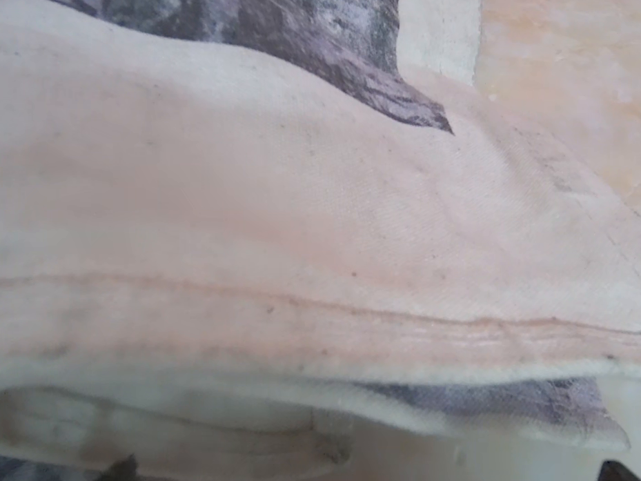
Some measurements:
Q1. Give the depth of the spot at <409, 54> relative to the camera.
A1. Roughly 227 millimeters.

Q2. Camera distance of the spot at <519, 263>?
A2. I'd say 122 millimeters.

Q3. Does the spot at <31, 324> appear closer to the camera than the spot at <484, 466> in this picture?
A3. yes

Q4. How much farther away does the spot at <466, 121> sit than the spot at <306, 97>?
A4. Approximately 38 millimeters.

Q5. How far away from the viewer does the spot at <32, 51> sit?
A5. 112 millimeters or so.

Q6. Between the spot at <484, 466> and the spot at <409, 54>, what's the distance?
A6. My estimate is 175 millimeters.

Q7. Please give distance of the spot at <306, 97> from the spot at <31, 324>.
A7. That's roughly 91 millimeters.

